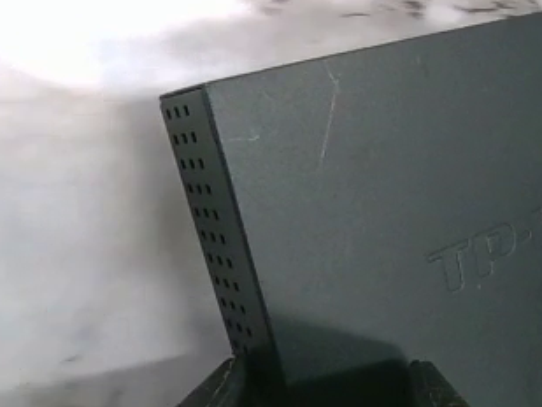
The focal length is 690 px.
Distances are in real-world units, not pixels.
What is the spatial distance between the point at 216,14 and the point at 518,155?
2.86 inches

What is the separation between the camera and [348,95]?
0.13 metres

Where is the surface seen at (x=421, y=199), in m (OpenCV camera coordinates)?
(0.031, -0.001, 0.142)

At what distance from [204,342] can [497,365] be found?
0.07 meters

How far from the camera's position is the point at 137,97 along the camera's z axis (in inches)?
5.62

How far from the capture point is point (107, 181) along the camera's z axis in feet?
0.46

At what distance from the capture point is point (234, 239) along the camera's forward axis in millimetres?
128

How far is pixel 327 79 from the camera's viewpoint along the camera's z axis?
0.430ft

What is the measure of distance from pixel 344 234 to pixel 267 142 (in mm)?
24

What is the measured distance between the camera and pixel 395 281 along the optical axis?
5.53 inches

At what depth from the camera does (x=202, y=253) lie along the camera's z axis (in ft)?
0.49

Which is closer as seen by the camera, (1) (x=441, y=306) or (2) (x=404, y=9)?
(1) (x=441, y=306)

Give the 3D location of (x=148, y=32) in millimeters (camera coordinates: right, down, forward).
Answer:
(-23, -33, 143)

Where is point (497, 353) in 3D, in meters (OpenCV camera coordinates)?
(0.054, 0.035, 0.155)

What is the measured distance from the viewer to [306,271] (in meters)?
0.13

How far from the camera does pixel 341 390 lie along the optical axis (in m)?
0.14

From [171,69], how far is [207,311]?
0.166 feet

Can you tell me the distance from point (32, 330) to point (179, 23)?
0.219ft

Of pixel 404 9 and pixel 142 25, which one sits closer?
pixel 142 25
